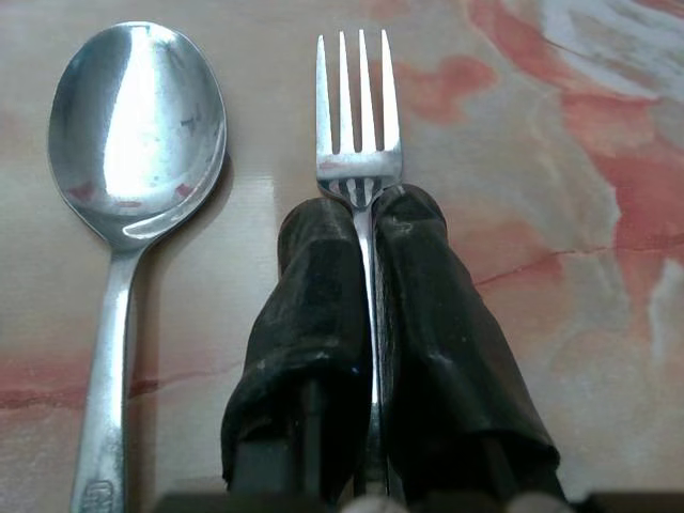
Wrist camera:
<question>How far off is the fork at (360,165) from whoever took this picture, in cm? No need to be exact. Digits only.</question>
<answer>12</answer>
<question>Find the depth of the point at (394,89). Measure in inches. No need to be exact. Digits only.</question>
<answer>5</answer>
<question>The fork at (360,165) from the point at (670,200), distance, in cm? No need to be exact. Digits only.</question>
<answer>9</answer>
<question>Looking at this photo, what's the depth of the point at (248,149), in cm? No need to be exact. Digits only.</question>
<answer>11</answer>
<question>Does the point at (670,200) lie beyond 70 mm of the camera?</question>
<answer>Yep.</answer>
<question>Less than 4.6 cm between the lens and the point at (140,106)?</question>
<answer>Nope.</answer>
